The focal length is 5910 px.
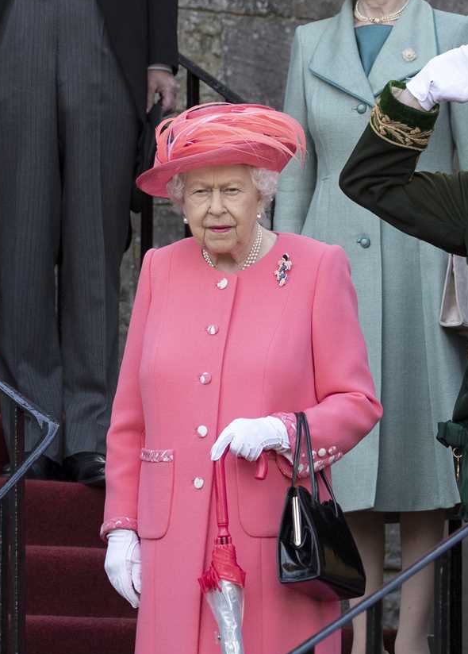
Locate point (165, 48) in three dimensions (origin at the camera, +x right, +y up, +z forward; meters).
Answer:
(-0.16, 0.66, 13.90)

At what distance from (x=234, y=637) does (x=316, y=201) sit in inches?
122

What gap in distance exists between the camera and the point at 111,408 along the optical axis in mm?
13156

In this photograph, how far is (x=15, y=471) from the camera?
11.0 meters

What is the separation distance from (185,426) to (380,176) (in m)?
1.04

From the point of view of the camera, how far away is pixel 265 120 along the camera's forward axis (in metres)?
10.7

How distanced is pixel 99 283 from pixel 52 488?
487 millimetres

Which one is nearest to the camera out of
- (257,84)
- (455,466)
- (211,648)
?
(211,648)

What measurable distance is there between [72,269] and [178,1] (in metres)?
2.24

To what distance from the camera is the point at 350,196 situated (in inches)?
454

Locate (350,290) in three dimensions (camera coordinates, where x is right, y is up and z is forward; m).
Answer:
(0.21, 0.07, 10.81)

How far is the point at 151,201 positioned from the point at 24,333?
6.31ft

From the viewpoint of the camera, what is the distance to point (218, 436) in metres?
10.5

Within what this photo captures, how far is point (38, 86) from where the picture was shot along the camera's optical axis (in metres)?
13.6

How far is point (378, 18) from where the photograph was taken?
1340 centimetres

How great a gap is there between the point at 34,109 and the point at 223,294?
9.55ft

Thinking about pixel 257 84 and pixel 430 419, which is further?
pixel 257 84

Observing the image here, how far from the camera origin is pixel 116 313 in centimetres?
1376

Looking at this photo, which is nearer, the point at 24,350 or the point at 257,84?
the point at 24,350

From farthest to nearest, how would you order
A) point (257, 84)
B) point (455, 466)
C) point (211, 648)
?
point (257, 84)
point (455, 466)
point (211, 648)

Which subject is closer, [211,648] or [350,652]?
[211,648]

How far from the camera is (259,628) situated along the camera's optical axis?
10437 millimetres

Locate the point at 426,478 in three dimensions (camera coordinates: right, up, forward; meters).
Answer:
(0.42, -0.33, 13.01)
